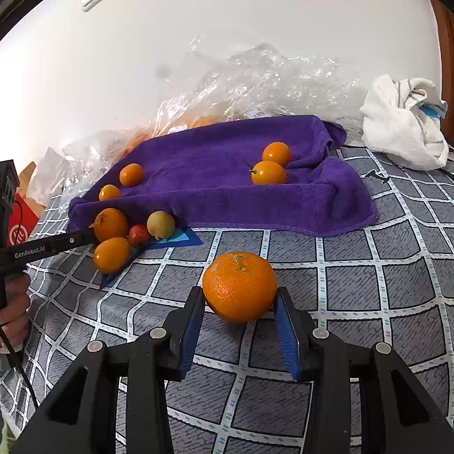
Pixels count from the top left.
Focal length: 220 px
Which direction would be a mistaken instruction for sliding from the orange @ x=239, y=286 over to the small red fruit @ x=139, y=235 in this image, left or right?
Right
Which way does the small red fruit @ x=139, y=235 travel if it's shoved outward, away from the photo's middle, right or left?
Left
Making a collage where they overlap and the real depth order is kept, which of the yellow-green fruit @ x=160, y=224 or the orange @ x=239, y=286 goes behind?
The yellow-green fruit
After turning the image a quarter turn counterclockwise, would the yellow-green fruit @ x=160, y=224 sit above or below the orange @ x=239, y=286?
Below
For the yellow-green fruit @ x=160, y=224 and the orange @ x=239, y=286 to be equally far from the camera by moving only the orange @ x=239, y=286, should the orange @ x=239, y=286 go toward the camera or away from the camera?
Away from the camera
